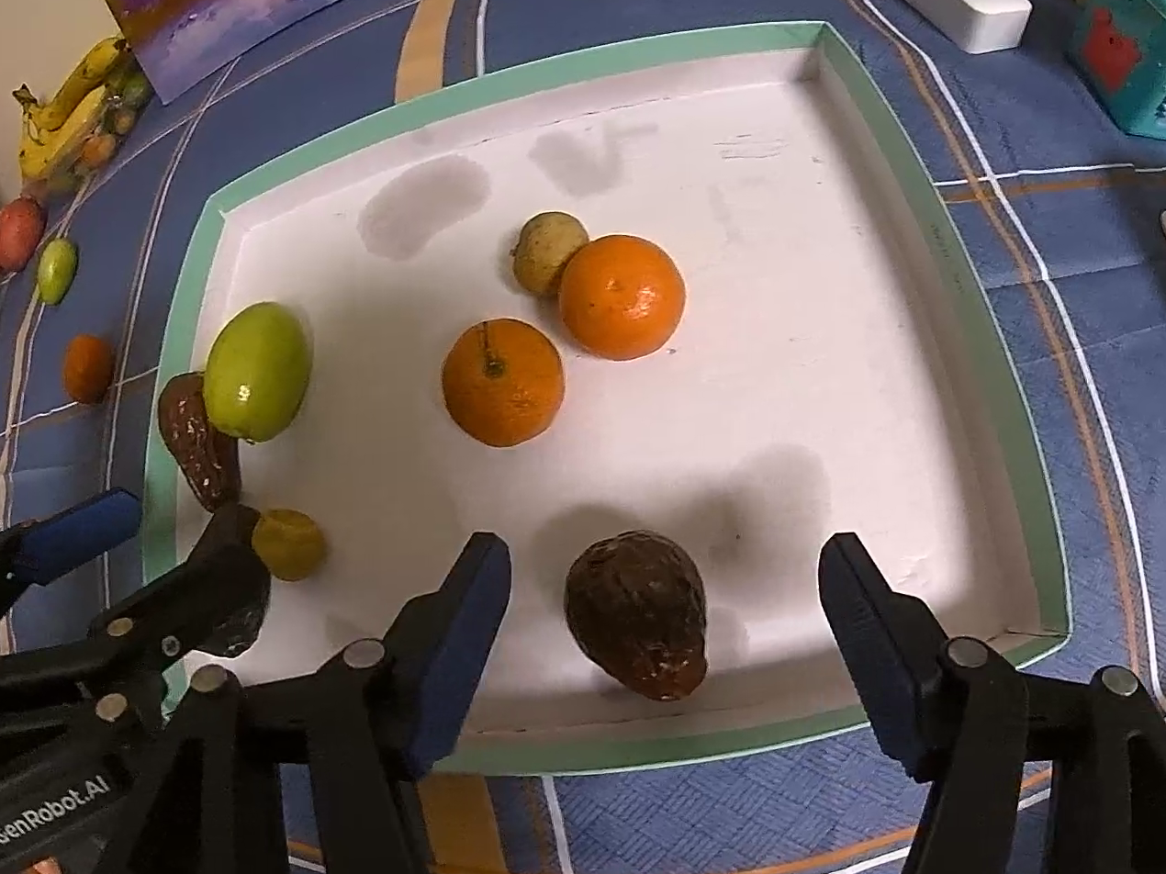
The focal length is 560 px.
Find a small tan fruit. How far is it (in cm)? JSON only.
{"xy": [549, 251], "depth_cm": 16.1}
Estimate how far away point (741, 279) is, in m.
0.17
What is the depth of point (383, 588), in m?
0.15
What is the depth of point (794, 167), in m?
0.19
